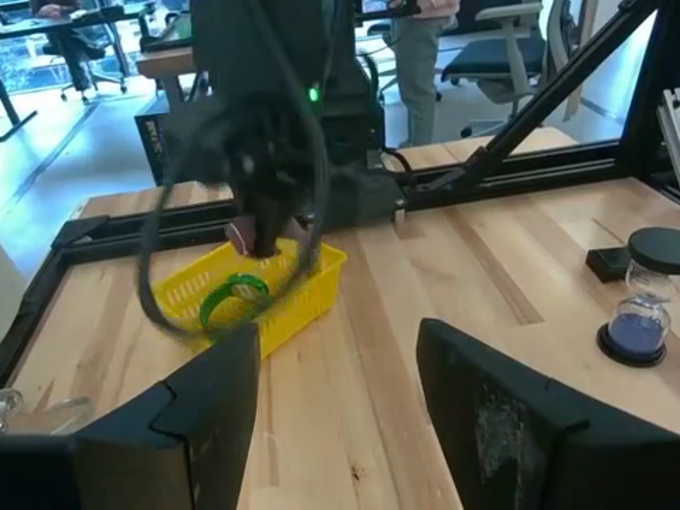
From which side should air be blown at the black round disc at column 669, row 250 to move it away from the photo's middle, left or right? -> left
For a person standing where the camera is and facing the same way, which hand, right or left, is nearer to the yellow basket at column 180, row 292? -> left
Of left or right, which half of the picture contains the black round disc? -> right
